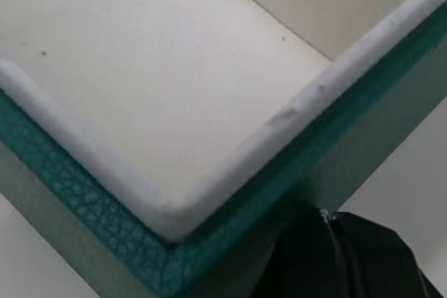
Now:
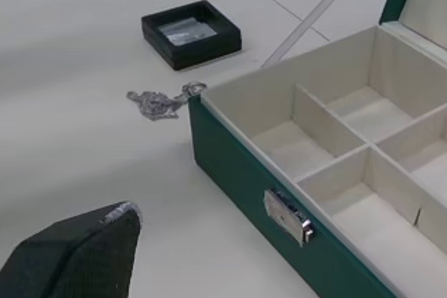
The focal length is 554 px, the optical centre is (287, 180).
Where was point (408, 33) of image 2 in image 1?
out of view
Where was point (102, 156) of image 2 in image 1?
out of view
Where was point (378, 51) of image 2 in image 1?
out of view
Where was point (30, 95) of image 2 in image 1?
out of view
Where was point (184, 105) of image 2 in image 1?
out of view
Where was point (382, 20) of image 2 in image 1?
out of view
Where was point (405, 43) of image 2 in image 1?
out of view
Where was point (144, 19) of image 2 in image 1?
out of view
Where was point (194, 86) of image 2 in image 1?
out of view
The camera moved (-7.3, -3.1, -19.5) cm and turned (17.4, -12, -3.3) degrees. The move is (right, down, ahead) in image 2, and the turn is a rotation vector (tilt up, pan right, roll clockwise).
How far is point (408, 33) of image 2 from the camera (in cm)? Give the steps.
In image 1: out of view, so can't triangulate
Depth by eye ~ 41.7 cm
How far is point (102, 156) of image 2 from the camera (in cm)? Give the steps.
In image 1: out of view, so can't triangulate
Depth by eye ~ 39.6 cm
